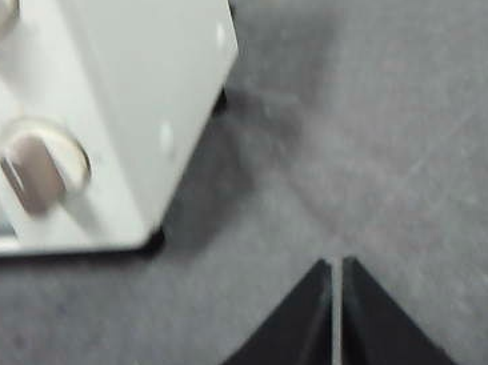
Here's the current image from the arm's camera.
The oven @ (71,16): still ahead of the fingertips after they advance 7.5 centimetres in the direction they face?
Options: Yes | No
Yes
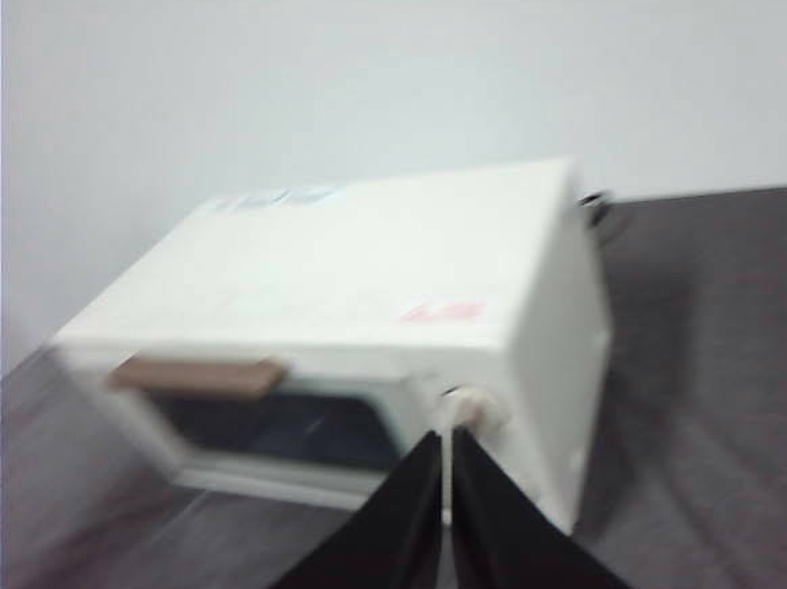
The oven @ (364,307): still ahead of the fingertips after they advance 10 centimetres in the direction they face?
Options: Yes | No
Yes
